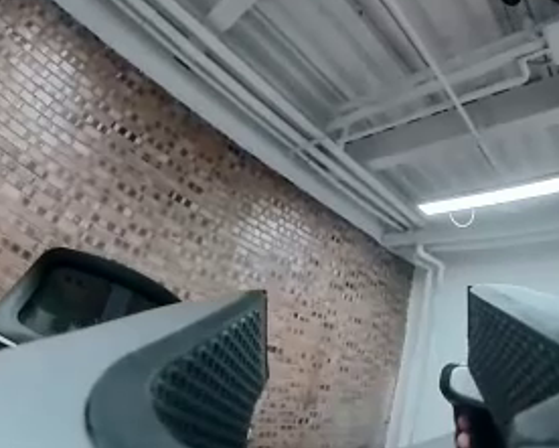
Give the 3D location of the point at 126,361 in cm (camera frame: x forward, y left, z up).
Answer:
(5.8, 3.0, -2.7)

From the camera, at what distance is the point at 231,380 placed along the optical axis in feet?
0.274

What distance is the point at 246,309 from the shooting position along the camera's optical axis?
0.088 meters

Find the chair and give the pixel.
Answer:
[69, 294]

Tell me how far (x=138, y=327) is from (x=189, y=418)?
23 millimetres

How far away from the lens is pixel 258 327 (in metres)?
0.094

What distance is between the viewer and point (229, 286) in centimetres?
274.9

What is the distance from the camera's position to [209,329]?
0.074 m

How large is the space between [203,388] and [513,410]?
7.8 centimetres

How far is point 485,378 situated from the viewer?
0.261 feet

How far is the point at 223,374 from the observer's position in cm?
8.0

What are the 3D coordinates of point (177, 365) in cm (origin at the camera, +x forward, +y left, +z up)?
(6.3, 2.1, -2.9)

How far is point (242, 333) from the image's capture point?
8.6cm
